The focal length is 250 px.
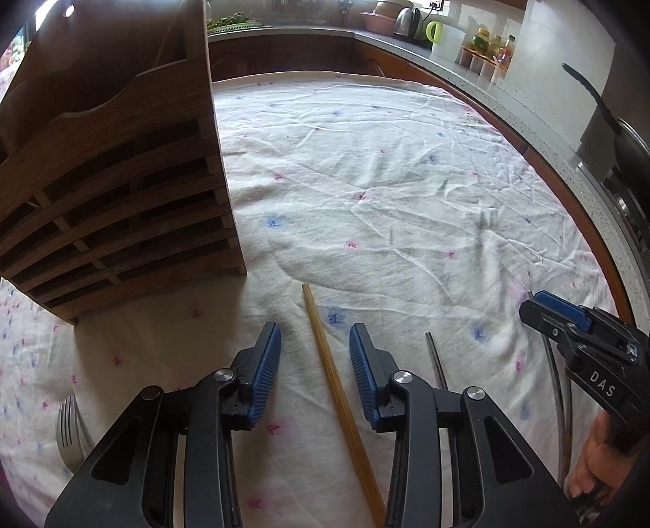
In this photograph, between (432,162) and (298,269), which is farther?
(432,162)

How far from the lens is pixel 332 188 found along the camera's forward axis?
0.607 ft

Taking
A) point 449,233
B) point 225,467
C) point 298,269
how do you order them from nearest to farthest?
point 225,467 → point 298,269 → point 449,233

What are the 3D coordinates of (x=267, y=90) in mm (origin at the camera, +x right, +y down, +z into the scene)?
(-65, -251, 290)

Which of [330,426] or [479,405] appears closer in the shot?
[479,405]

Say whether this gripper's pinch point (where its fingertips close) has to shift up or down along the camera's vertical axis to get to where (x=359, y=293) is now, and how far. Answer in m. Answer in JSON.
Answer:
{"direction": "up", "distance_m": 0.020}

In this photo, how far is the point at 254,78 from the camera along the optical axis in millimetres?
295

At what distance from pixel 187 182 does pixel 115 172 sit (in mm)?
28

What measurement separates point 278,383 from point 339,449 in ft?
0.15

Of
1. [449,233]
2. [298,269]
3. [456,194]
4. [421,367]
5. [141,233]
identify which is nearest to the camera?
[141,233]

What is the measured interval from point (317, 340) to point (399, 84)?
18.54 inches

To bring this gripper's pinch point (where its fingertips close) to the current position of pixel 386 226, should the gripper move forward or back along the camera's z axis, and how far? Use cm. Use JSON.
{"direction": "forward", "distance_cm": 3.8}

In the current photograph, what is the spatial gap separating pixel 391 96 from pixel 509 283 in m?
0.33

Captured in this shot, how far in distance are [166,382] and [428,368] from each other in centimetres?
14.0

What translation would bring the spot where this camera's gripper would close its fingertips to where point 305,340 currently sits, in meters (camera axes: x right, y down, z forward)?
(-0.003, 0.003, -0.006)

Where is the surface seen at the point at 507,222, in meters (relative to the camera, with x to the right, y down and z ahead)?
(0.191, -0.043, 0.189)

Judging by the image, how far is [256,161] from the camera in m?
0.20

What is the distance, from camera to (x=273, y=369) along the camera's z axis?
10.3cm

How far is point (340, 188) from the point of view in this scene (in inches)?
7.28

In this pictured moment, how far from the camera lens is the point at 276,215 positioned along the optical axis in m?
0.17

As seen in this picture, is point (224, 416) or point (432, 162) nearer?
point (224, 416)

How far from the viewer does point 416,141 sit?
243 mm

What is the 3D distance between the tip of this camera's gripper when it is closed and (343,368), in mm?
26

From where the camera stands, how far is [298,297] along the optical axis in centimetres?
13.7

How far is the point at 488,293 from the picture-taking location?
0.482 ft

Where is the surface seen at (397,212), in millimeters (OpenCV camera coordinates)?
(64, -40, 177)

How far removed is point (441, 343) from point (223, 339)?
121 millimetres
